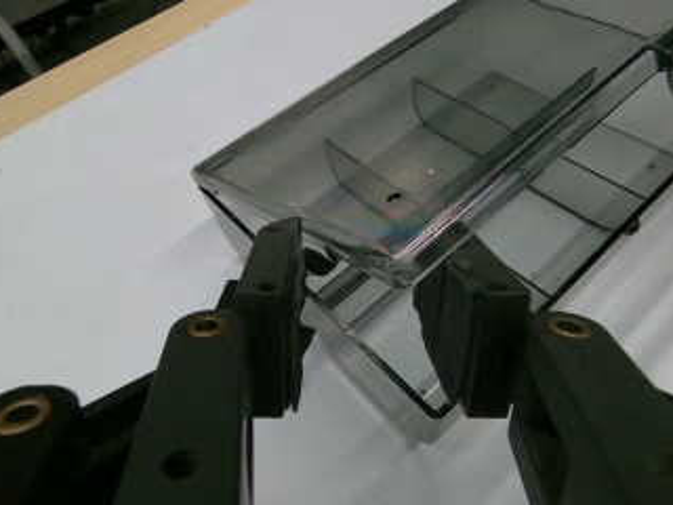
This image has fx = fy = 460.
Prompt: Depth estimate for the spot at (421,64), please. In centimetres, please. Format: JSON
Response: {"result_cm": 19.8}

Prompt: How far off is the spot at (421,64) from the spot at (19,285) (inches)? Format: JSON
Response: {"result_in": 8.4}

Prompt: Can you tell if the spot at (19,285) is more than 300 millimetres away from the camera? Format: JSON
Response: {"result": false}

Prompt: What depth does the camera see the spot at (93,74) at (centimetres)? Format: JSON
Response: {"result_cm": 35.8}

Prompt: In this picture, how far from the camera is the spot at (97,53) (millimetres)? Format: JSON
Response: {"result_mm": 377}

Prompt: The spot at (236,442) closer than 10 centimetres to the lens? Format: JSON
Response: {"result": true}

